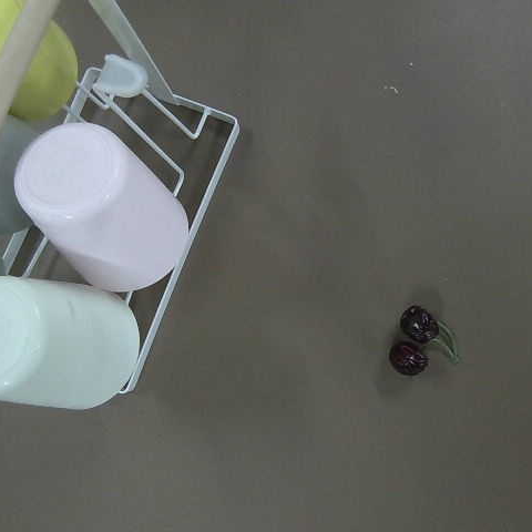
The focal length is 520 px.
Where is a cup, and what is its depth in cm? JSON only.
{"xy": [89, 193], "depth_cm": 24.3}
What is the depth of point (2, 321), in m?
0.234
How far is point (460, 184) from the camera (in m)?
0.402
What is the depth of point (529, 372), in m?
0.381
